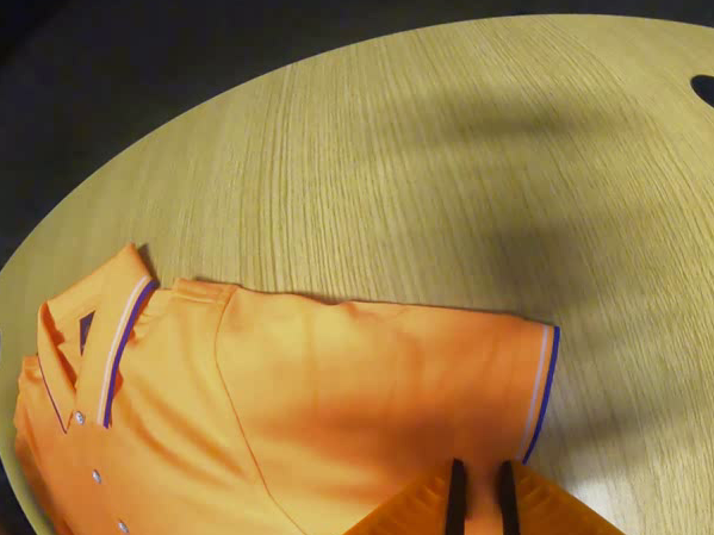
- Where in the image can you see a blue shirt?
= Blue shirt not visible
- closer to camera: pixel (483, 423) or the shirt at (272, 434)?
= pixel (483, 423)
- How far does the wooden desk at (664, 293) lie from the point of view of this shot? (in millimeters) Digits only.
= 116
